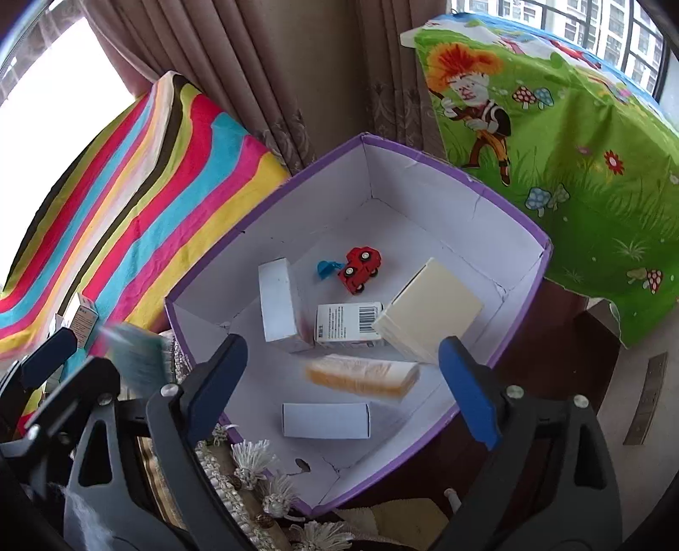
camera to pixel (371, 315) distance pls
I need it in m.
0.253
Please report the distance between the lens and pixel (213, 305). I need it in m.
0.275
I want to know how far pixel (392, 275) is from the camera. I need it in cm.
31.1
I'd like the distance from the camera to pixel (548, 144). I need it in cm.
25.9
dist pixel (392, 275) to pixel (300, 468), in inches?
9.3
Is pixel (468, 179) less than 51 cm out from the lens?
Yes.
